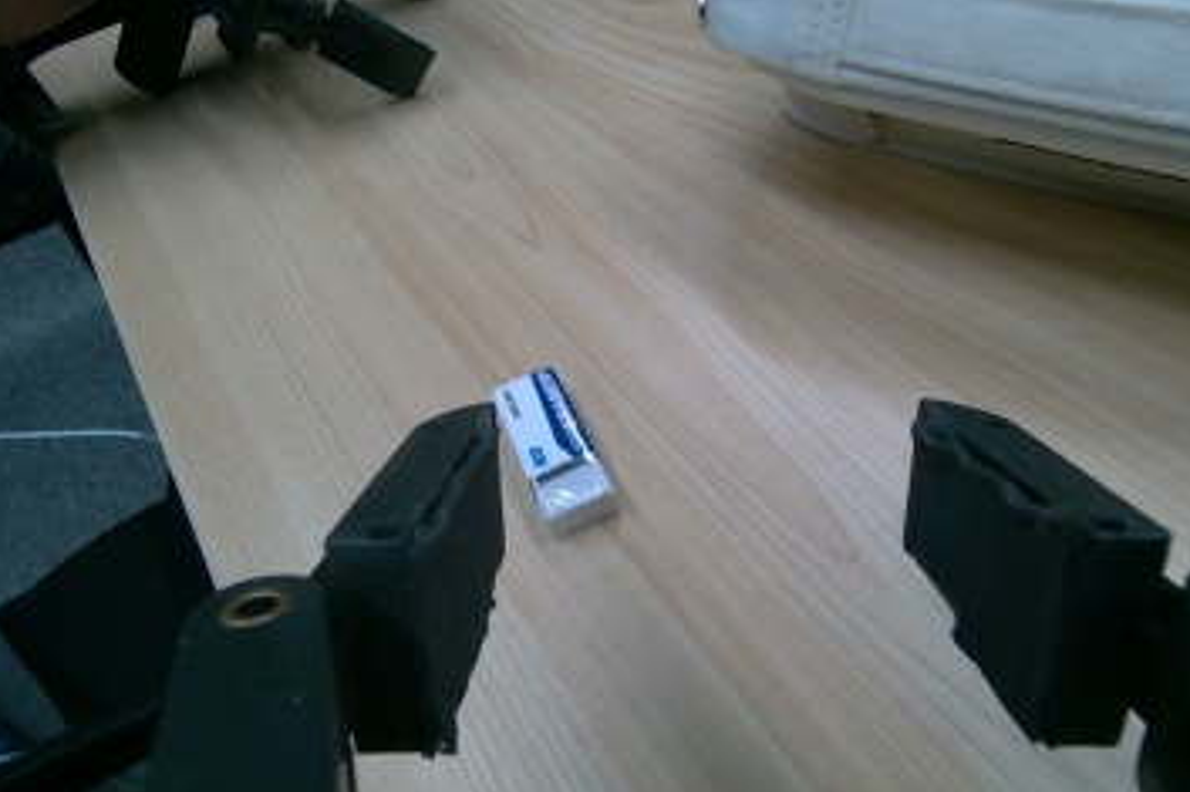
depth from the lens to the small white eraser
171 mm
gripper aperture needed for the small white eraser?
17 mm
